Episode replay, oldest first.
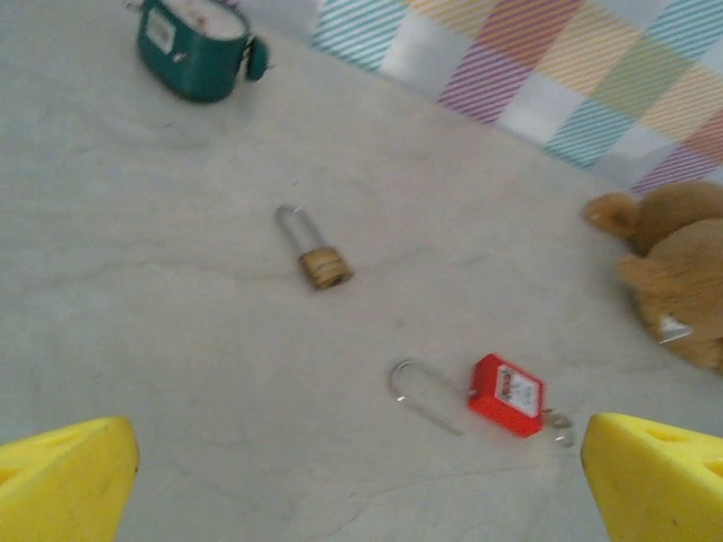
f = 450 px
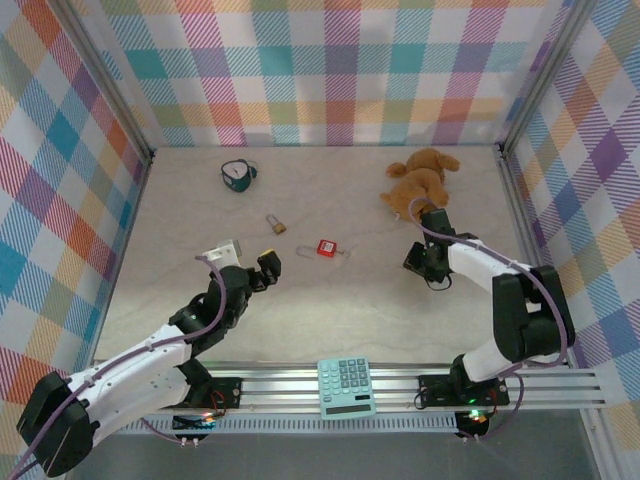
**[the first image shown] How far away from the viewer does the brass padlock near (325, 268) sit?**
Roughly 30.1 centimetres from the viewpoint.

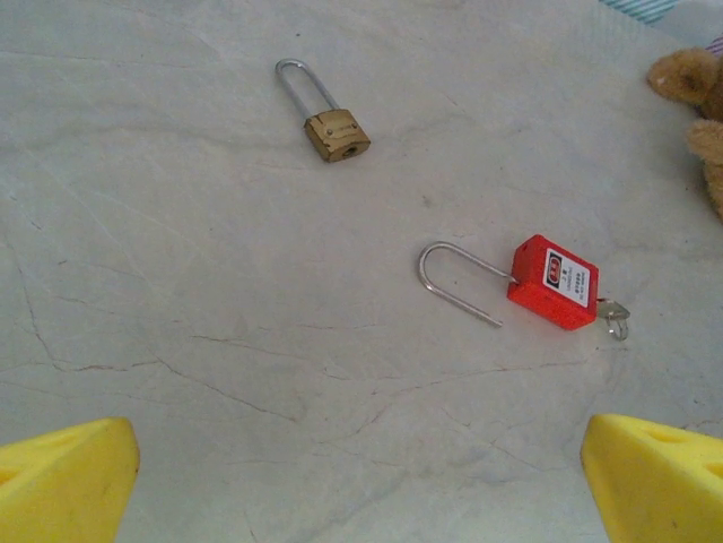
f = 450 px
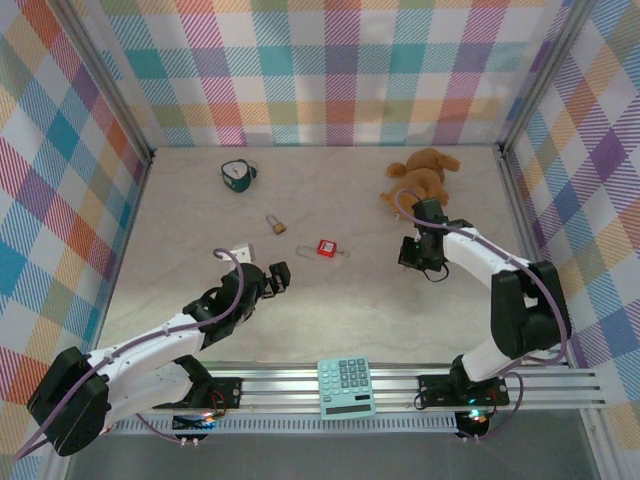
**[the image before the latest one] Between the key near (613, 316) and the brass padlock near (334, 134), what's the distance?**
I'd say 19.8 centimetres.

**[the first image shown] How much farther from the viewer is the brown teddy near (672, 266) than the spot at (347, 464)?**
16.5 centimetres more distance.

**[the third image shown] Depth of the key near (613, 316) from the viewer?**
The depth is 26.7 centimetres.

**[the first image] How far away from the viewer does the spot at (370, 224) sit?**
36.7 centimetres or so.

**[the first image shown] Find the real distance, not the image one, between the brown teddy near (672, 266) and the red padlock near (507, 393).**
About 24.0 centimetres, straight-line.

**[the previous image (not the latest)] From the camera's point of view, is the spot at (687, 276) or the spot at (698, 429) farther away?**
It would be the spot at (687, 276).

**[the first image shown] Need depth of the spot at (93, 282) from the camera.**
Somewhere near 24.2 centimetres.

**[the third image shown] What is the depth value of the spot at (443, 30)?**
Around 35.5 centimetres.

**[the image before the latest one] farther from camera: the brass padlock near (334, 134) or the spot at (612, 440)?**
Farther: the brass padlock near (334, 134)

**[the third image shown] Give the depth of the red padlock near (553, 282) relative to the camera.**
Its depth is about 24.4 centimetres.

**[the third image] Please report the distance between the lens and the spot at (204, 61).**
Estimated at 25.1 centimetres.

